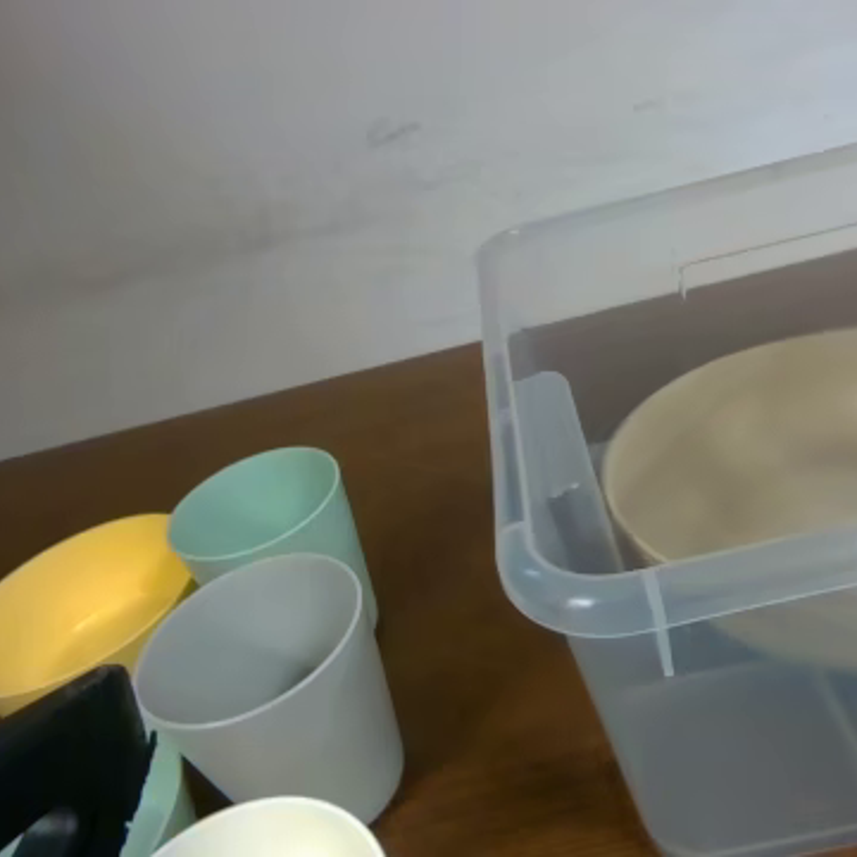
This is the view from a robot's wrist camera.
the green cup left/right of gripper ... left
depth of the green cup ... 362 mm
